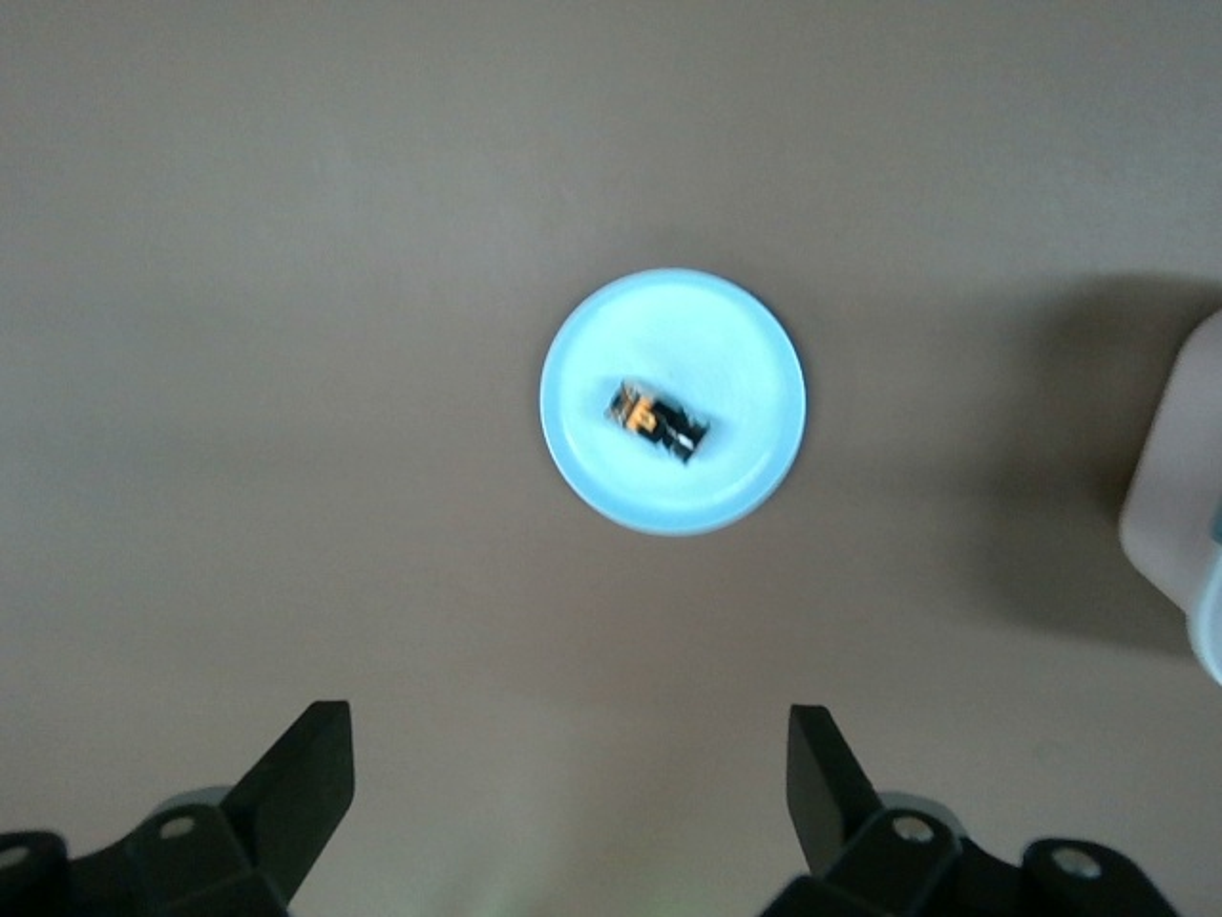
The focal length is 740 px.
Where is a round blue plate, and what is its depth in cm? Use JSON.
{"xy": [745, 344], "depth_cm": 51.0}
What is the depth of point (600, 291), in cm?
50.6
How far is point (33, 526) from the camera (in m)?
0.641
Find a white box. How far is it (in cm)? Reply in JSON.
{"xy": [1175, 497], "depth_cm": 43.5}
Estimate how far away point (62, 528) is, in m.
0.638
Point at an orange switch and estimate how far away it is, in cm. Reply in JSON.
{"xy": [655, 419], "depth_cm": 50.0}
